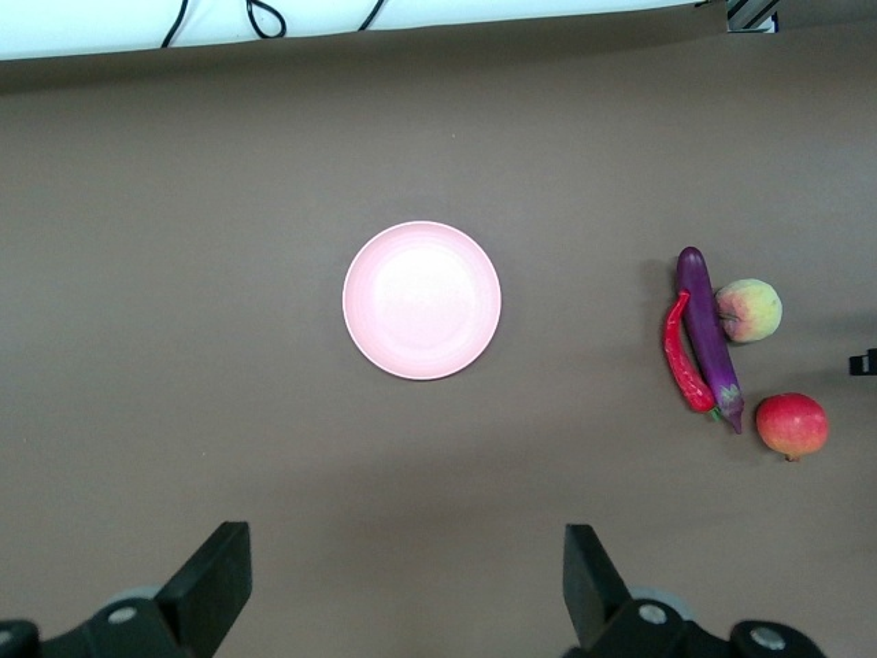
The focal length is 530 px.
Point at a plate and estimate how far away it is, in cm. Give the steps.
Pixel: (421, 284)
Endpoints: (422, 221), (422, 379)
Span in pixels = 379 - 221 = 158 px
Actual span ≈ 19.8 cm
Depth = focal length · actual span / span in pixels = 530 · 19.8 / 158 = 66.4 cm
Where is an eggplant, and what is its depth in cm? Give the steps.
Pixel: (705, 329)
Endpoints: (683, 250), (731, 425)
Span in pixels = √((731 - 683)² + (425 - 250)²) = 181 px
Actual span ≈ 23.6 cm
Depth = focal length · actual span / span in pixels = 530 · 23.6 / 181 = 69.1 cm
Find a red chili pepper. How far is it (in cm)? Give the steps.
Pixel: (687, 373)
Endpoints: (673, 307), (698, 411)
Span in pixels = √((698 - 673)² + (411 - 307)²) = 107 px
Actual span ≈ 13.9 cm
Depth = focal length · actual span / span in pixels = 530 · 13.9 / 107 = 68.9 cm
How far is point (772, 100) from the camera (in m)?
0.706
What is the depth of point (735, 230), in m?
0.705
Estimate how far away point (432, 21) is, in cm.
68.2
